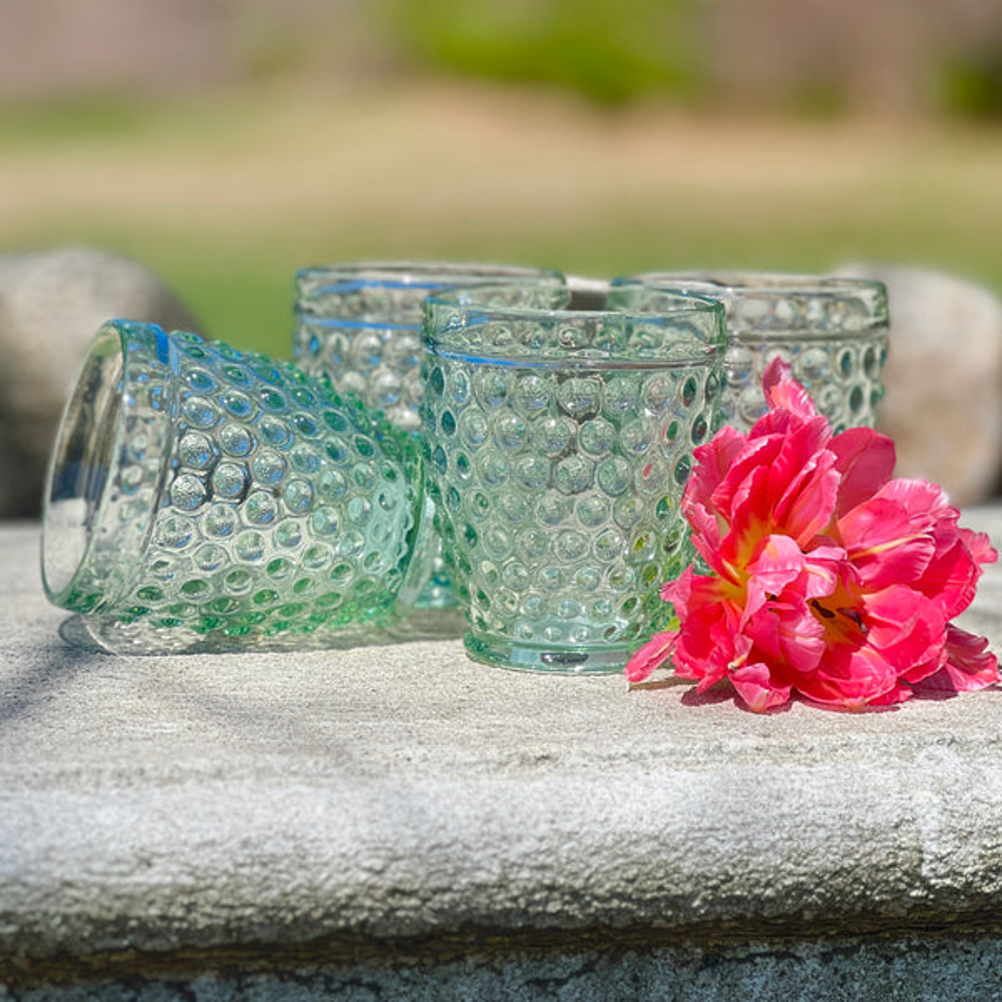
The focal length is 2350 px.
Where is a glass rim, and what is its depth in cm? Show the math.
Pixel: (556, 316)
Edge pixels: (423, 326), (723, 333)
Size in pixels = sqrt((723 - 423)**2 + (333 - 326)**2) = 300 px
Real size ~ 8.1 cm
Depth = focal length * real size / size in pixels = 2350 * 8.1 / 300 = 63.5 cm
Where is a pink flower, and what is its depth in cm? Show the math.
Pixel: (820, 570)
Edge pixels: (690, 483), (997, 680)
Size in pixels = sqrt((997 - 690)**2 + (680 - 483)**2) = 365 px
Real size ~ 9.6 cm
Depth = focal length * real size / size in pixels = 2350 * 9.6 / 365 = 61.8 cm
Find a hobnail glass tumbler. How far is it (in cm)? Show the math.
Pixel: (563, 466)
Edge pixels: (553, 670), (566, 293)
Size in pixels = sqrt((566 - 553)**2 + (670 - 293)**2) = 377 px
Real size ~ 10.2 cm
Depth = focal length * real size / size in pixels = 2350 * 10.2 / 377 = 63.6 cm
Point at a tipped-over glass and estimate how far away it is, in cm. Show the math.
Pixel: (222, 501)
Edge pixels: (52, 461), (413, 545)
Size in pixels = sqrt((413 - 52)**2 + (545 - 461)**2) = 371 px
Real size ~ 10.3 cm
Depth = focal length * real size / size in pixels = 2350 * 10.3 / 371 = 65.2 cm
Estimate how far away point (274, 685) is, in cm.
64.1
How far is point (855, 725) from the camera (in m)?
0.616
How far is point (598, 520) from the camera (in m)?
0.631
